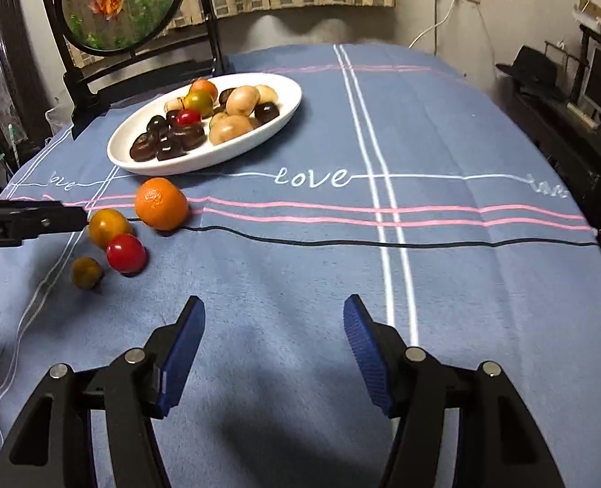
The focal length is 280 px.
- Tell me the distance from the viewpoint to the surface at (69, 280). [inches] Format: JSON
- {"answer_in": 7.4}
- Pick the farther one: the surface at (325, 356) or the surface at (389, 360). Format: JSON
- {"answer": "surface at (325, 356)"}
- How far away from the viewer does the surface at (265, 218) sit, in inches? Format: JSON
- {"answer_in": 8.3}
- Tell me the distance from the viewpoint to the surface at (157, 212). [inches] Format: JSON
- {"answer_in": 7.5}
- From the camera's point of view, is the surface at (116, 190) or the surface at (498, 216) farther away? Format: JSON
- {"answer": "surface at (116, 190)"}
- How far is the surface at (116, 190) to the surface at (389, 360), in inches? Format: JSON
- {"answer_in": 12.3}
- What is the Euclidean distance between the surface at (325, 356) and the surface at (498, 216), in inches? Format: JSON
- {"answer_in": 6.6}
